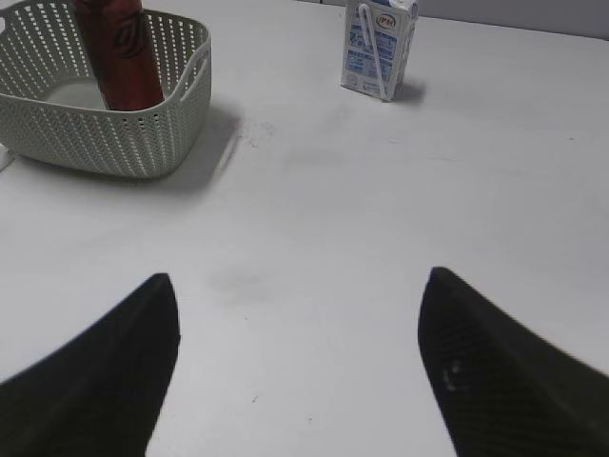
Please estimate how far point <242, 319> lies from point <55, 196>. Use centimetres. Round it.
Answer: I'd say 21 centimetres.
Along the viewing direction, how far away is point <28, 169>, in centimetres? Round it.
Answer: The depth is 44 centimetres.
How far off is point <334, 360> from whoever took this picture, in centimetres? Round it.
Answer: Close to 33 centimetres.
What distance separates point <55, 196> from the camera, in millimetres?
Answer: About 422 millimetres.
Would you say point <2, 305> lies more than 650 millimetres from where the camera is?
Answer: No.
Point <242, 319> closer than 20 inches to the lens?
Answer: Yes.
